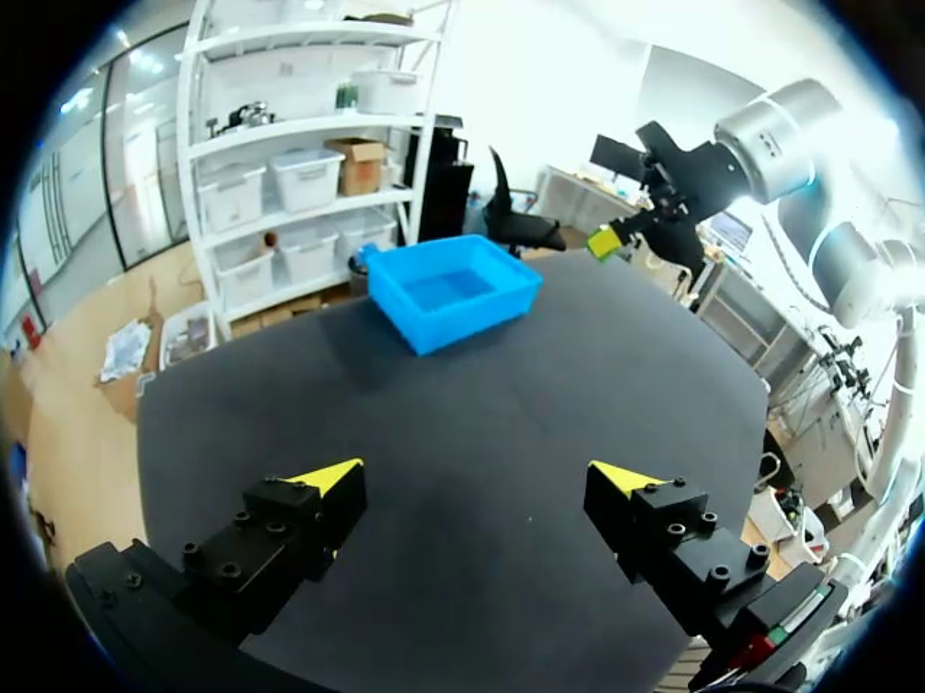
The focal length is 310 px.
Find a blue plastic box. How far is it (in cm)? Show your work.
Location: (444, 289)
Edges: (376, 302), (539, 285)
Size in the image = sqrt((539 - 376)^2 + (302 - 285)^2) = 164 px
Actual size ≈ 25.0 cm
Distance from the camera = focal length * actual size / size in the image = 310 * 25.0 / 164 = 47.3 cm
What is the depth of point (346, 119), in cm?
93.2
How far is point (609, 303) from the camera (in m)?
0.620
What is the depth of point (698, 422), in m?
0.413
